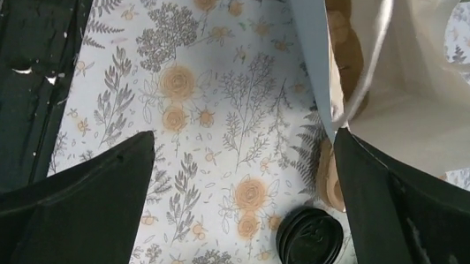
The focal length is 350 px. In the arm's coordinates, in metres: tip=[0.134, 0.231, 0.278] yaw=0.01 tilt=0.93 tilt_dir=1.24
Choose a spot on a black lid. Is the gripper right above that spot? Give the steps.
Black lid: at (309, 238)
Going straight down, the gripper lands at: (150, 107)
Error right in the picture: about 0.201 m
Error up in the picture: about -0.177 m
Picture right, in the arm's axes = (cos(yaw), sin(yaw)) = (cos(0.01), sin(0.01)) = (1.000, 0.010)
Picture up, in the arm's axes = (-sin(yaw), cos(yaw)) = (-0.010, 1.000)
Move = error right * picture right + error up * picture up = 0.201 * (1.000, 0.010) + (-0.177) * (-0.010, 1.000) = (0.203, -0.175) m
Goal = tip + move = (0.134, 0.231) + (0.203, -0.175) = (0.337, 0.056) m
Distance to move = sqrt(0.203^2 + (-0.175)^2) = 0.268 m
Lined up (within 0.02 m)? 0.268 >= 0.02, so no
